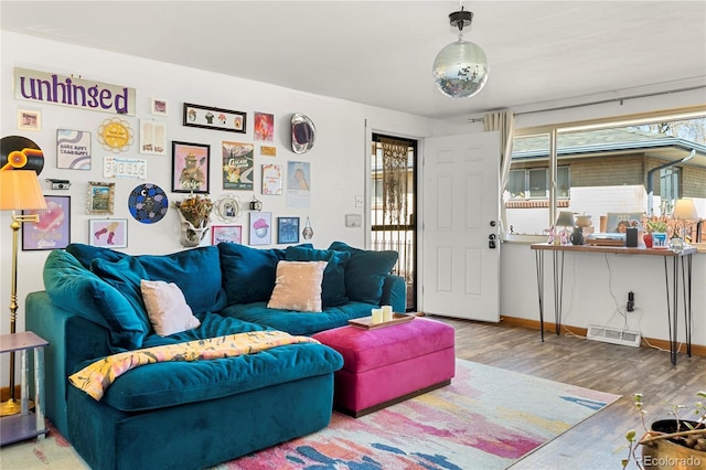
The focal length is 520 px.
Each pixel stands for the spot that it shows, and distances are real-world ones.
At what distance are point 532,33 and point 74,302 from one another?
311cm

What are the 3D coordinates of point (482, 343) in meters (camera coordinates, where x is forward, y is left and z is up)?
(4.85, -1.21, -1.01)

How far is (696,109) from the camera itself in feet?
15.0

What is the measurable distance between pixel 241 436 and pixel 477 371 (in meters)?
2.09

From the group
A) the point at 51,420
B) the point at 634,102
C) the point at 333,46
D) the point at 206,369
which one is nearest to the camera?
the point at 206,369

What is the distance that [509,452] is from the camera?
2.58 meters

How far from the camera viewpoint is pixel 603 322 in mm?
5070

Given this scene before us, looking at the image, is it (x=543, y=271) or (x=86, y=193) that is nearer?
(x=86, y=193)

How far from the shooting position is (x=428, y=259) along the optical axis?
614 centimetres

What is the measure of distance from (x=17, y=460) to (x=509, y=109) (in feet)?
17.0

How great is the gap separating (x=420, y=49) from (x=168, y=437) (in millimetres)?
2906

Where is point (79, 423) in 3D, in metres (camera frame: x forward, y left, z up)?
(2.41, 1.26, -0.87)

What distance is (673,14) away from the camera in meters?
3.07

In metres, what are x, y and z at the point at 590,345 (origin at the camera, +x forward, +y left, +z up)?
(4.81, -2.20, -1.02)

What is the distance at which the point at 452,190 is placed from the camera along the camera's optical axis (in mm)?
5922

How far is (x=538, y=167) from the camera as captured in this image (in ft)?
18.5

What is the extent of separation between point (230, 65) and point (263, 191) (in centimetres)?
110

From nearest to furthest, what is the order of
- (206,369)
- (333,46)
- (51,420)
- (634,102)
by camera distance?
(206,369), (51,420), (333,46), (634,102)

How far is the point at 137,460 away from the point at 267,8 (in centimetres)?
242

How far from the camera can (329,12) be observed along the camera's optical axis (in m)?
3.02

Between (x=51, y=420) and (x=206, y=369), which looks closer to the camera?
(x=206, y=369)

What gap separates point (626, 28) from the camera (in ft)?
10.7

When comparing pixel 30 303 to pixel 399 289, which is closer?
pixel 30 303
